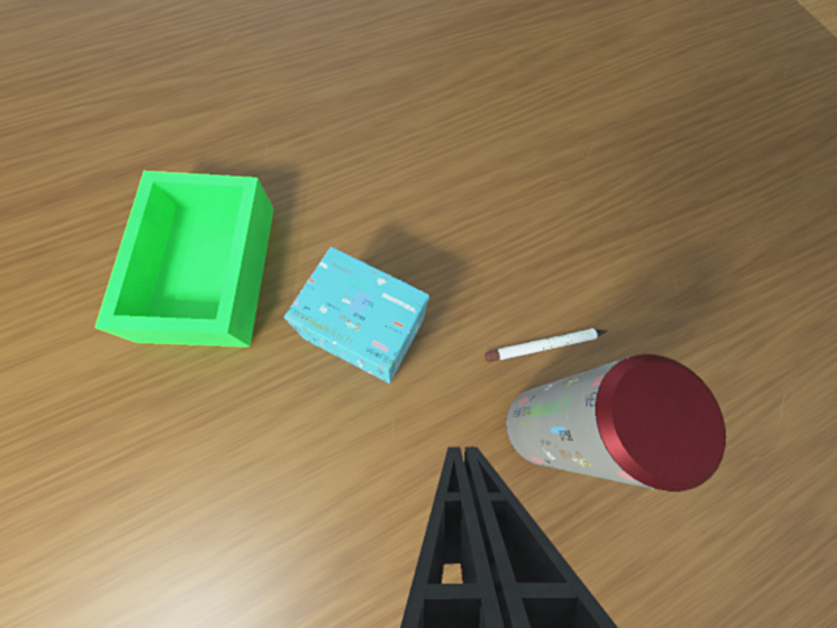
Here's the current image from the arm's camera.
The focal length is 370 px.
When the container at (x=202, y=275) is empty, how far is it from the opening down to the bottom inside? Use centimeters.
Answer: 3 cm
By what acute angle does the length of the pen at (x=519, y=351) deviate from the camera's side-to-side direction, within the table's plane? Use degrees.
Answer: 13 deg
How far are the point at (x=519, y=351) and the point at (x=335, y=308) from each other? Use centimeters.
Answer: 14 cm
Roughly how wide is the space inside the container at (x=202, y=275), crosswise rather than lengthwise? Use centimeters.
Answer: 7 cm
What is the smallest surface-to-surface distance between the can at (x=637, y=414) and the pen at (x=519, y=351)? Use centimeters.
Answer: 3 cm
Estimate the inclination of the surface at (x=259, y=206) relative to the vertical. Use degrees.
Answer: 0 deg
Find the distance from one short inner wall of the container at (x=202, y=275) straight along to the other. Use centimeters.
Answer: 10 cm
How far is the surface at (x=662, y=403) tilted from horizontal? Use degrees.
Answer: 0 deg
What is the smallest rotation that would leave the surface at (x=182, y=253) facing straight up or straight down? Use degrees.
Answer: 0 deg
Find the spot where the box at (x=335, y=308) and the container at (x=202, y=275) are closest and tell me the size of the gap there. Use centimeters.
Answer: 4 cm
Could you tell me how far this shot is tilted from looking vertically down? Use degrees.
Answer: 18 deg
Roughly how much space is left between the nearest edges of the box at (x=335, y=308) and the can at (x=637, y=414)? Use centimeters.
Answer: 9 cm
